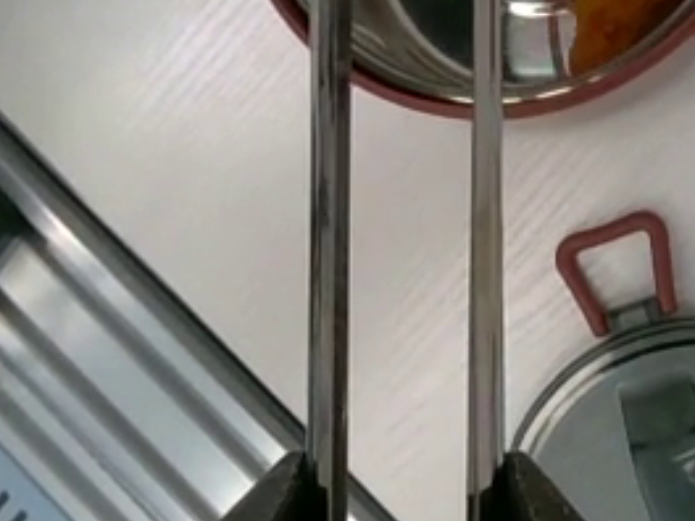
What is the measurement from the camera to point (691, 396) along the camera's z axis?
0.32 meters

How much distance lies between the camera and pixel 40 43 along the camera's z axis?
0.42 meters

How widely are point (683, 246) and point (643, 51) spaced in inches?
4.16

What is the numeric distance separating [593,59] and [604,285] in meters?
0.08

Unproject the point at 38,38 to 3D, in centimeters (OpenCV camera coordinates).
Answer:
(-12.0, -8.6, 41.8)

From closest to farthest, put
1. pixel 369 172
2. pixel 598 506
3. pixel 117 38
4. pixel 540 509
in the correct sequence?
1. pixel 540 509
2. pixel 598 506
3. pixel 369 172
4. pixel 117 38

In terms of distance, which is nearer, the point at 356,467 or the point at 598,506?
the point at 598,506

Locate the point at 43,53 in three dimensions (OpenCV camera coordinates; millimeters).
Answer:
(-118, -80, 417)

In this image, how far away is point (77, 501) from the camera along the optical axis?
0.42 m

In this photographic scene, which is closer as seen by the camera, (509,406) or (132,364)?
(509,406)

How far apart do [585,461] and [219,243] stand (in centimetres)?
15.8

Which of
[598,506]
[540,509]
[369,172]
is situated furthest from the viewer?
[369,172]

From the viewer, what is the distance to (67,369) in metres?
0.42

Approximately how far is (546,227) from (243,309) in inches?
4.67

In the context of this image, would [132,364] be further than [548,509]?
Yes

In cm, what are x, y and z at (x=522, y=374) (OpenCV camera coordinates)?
(6.2, 4.1, 36.2)

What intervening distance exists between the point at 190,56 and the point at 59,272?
0.10 meters

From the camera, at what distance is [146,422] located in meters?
0.41

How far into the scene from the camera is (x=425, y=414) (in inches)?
14.77

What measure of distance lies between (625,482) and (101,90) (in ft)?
0.80

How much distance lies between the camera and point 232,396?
400 mm

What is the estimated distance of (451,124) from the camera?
366 millimetres

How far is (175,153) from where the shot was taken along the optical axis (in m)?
0.40
